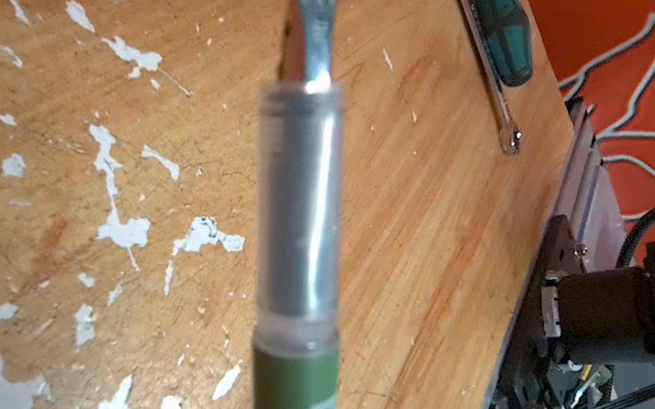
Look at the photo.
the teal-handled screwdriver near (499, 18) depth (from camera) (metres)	0.399
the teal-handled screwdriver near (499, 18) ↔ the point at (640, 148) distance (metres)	0.343
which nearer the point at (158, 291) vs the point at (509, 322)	point at (158, 291)
